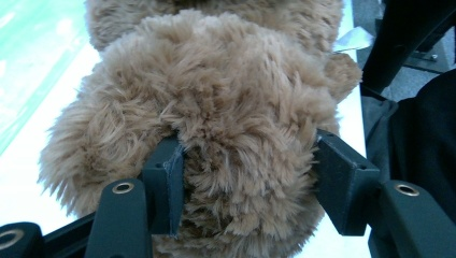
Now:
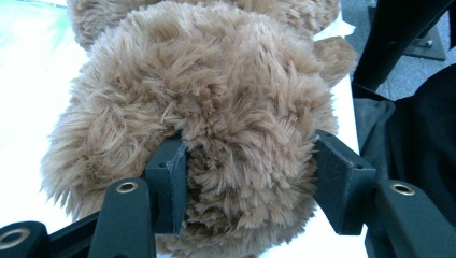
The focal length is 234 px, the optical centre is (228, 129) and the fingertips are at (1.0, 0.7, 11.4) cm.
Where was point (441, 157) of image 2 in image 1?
[441, 147]
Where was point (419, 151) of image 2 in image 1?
[420, 142]
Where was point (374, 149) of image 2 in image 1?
[377, 142]
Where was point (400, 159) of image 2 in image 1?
[402, 151]
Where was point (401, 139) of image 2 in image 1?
[403, 132]
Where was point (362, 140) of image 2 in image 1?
[367, 132]
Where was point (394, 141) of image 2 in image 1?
[396, 135]
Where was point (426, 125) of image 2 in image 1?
[429, 118]
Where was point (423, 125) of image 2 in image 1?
[424, 119]
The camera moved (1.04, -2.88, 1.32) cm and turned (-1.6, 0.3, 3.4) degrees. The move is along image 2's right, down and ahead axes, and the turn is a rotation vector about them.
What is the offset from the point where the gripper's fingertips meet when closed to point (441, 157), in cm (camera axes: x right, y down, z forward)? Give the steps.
Match in image 1: (441, 147)
Lens distortion: small
Corrected for the turn = (441, 147) rotated by (1.6, -0.3, -3.4) degrees = (439, 128)
Parallax in y = 128 - 157 = -29 px
Pixels from centre = 128 - 129 = -1 px
Depth = (focal length * move down - pixels from centre * move ahead) / parallax = (234 * (-2.88) - (-1) * 1.32) / (-29) = (-673.92 - (-1.32)) / (-29) = -672.6 / (-29) = 23.2 cm
Right of the camera ~ 21.4 cm
Down from the camera ~ 2.9 cm
From the fingertips = (right, down, depth) - fingertips = (21.4, 2.9, 23.2) - (1.0, 0.7, 11.4) = (20.4, 2.2, 11.8) cm
Would the fingertips close on that exact spot? no
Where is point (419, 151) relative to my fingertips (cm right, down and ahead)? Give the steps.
Match in image 1: (420, 142)
Lens distortion: small
Corrected for the turn = (420, 142) rotated by (1.6, -0.3, -3.4) degrees = (418, 124)
Parallax in y = 124 - 151 = -27 px
Pixels from centre = 124 - 129 = -5 px
Depth = (focal length * move down - pixels from centre * move ahead) / parallax = (234 * (-2.88) - (-5) * 1.32) / (-27) = (-673.92 - (-6.6)) / (-27) = -667.32 / (-27) = 24.7 cm
Right of the camera ~ 20.5 cm
Down from the camera ~ 2.3 cm
From the fingertips = (right, down, depth) - fingertips = (20.5, 2.3, 24.7) - (1.0, 0.7, 11.4) = (19.5, 1.6, 13.3) cm
Would the fingertips close on that exact spot? no
